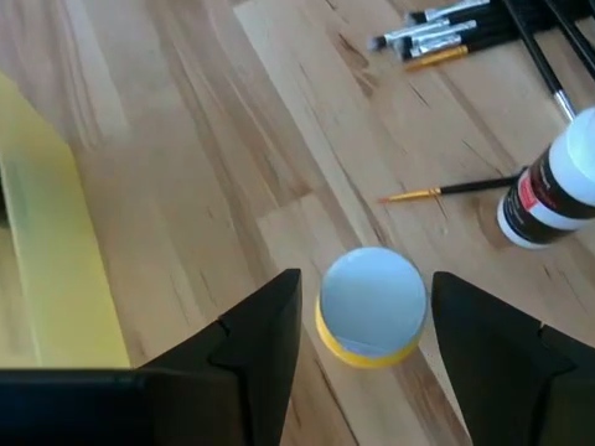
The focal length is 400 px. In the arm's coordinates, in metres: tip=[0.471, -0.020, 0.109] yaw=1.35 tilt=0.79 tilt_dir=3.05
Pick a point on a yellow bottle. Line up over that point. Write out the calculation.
Yellow bottle: pixel (371, 306)
Spot straight below the gripper: (372, 296)
Offset right in the image ≈ -0.001 m
Offset up in the image ≈ -0.005 m
Image right, in the arm's axes = (cos(yaw), sin(yaw)) = (cos(1.35), sin(1.35)) = (0.219, 0.976)
Image up, in the arm's axes = (-sin(yaw), cos(yaw)) = (-0.976, 0.219)
Move = offset right · image right + offset up · image up = -0.001 · (0.219, 0.976) + (-0.005) · (-0.976, 0.219) = (0.005, -0.002) m
New position = tip + move = (0.471, -0.020) + (0.005, -0.002) = (0.476, -0.022) m
Length of the move = √(0.005² + (-0.002)²) = 0.005 m
Lined up before moving (within 0.02 m)? 0.005 < 0.02, so yes
